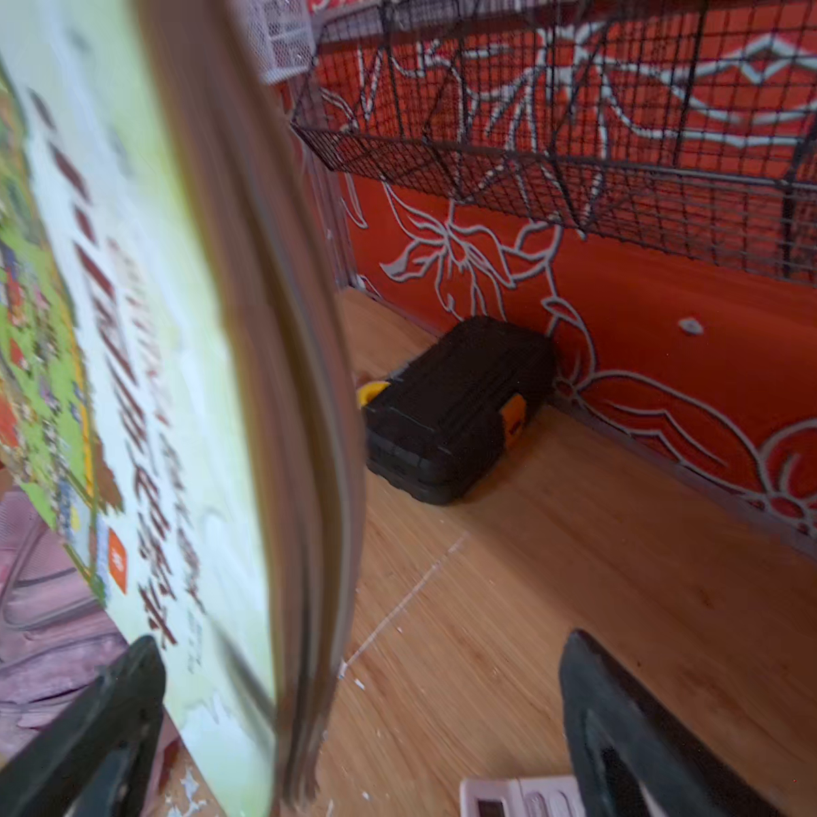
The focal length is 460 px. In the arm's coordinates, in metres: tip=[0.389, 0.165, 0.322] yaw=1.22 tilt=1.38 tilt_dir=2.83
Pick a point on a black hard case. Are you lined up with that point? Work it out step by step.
Black hard case: at (453, 410)
Going straight down, the gripper lands: below the image
Gap right in the image ≈ 0.058 m
Gap up in the image ≈ 0.335 m
Image right, in the arm's axes = (cos(yaw), sin(yaw)) = (cos(1.22), sin(1.22)) = (0.344, 0.939)
Image up, in the arm's axes = (-sin(yaw), cos(yaw)) = (-0.939, 0.344)
Move = gap right × image right + gap up × image up = 0.058 × (0.344, 0.939) + 0.335 × (-0.939, 0.344) = (-0.295, 0.170) m
New position = tip + move = (0.389, 0.165) + (-0.295, 0.170) = (0.094, 0.335) m
Distance to move = √((-0.295)² + 0.170²) = 0.340 m
Lined up (within 0.02 m)? 0.340 ≥ 0.02, so no
